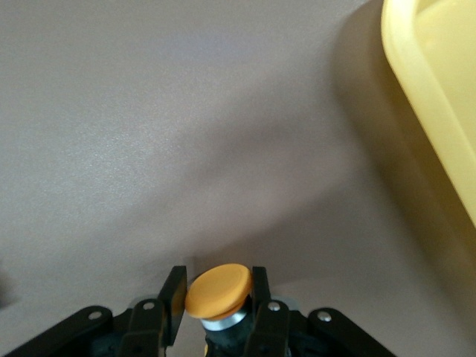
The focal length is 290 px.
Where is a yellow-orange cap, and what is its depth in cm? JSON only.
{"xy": [219, 291], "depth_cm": 14.2}
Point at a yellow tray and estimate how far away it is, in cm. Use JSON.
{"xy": [428, 35], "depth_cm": 14.8}
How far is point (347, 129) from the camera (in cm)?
15.6
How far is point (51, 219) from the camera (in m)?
0.166
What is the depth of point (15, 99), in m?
0.156
